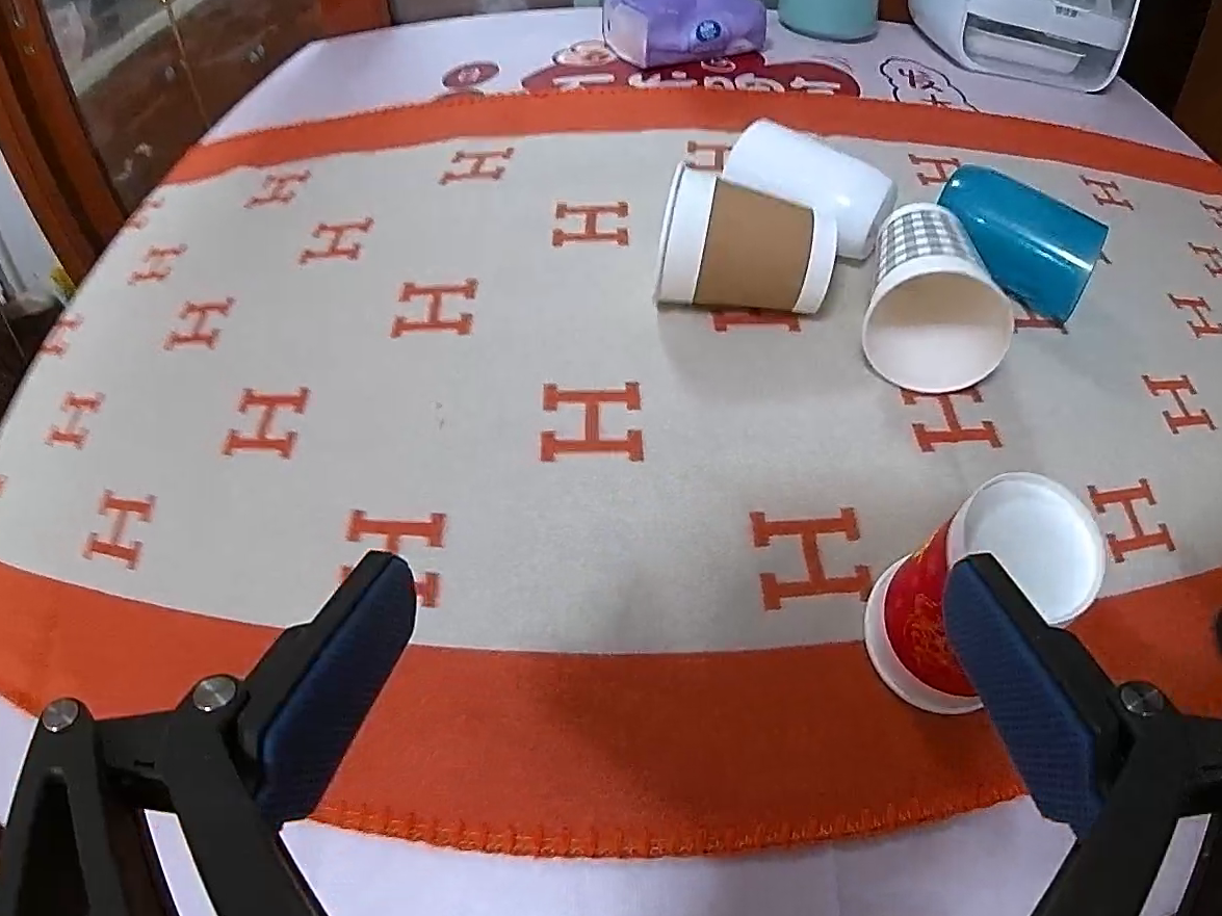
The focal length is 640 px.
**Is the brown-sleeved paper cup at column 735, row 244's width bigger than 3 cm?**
yes

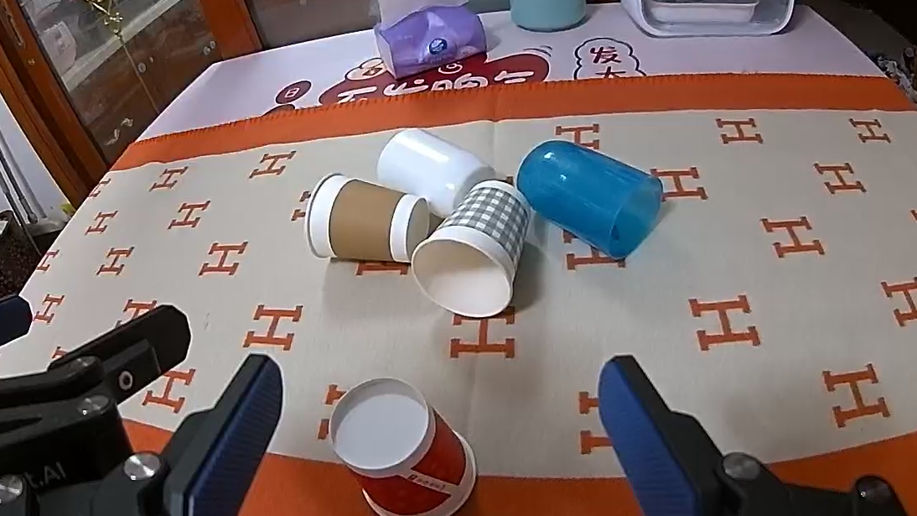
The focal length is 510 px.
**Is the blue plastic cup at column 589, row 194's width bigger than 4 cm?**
yes

